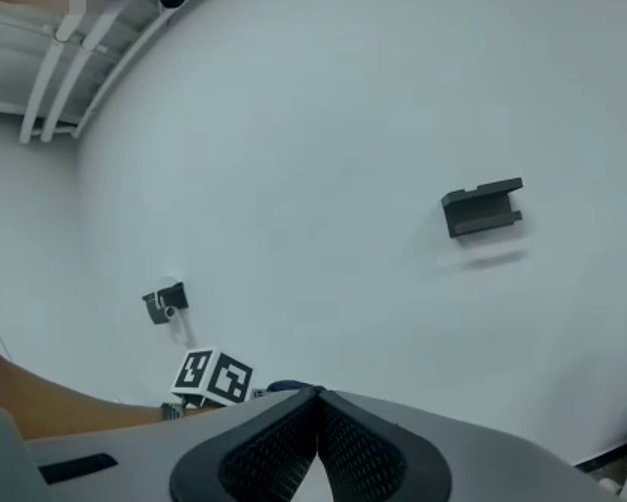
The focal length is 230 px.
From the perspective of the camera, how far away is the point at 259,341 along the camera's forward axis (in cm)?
73.3

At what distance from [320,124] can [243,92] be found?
0.340 m

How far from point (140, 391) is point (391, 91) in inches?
78.09

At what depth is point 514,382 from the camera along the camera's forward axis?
44.1 cm

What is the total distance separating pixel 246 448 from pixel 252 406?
0.095ft

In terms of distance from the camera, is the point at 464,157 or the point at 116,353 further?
the point at 116,353

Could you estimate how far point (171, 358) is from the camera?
93.6 centimetres

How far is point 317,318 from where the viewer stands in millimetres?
652

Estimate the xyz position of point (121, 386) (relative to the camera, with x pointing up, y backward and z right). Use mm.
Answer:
(-989, -1251, -1493)

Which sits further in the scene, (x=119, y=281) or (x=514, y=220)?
(x=119, y=281)

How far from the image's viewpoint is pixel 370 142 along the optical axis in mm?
578

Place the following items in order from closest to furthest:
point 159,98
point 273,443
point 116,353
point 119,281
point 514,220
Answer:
point 273,443 < point 514,220 < point 159,98 < point 119,281 < point 116,353

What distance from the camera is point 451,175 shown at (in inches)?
19.97

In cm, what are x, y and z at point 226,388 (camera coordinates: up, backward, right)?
(-15.7, -22.7, -10.3)

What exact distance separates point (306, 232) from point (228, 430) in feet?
1.974

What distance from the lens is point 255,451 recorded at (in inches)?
2.29

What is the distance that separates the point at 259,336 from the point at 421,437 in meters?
0.748

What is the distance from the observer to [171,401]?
985 millimetres

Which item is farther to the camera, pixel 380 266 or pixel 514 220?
pixel 380 266

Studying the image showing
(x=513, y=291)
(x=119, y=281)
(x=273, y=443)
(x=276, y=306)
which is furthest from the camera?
(x=119, y=281)

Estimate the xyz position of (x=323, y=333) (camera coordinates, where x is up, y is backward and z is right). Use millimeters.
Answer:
(-247, -647, 29)

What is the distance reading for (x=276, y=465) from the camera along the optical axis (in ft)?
0.212

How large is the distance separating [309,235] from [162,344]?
94.4 cm
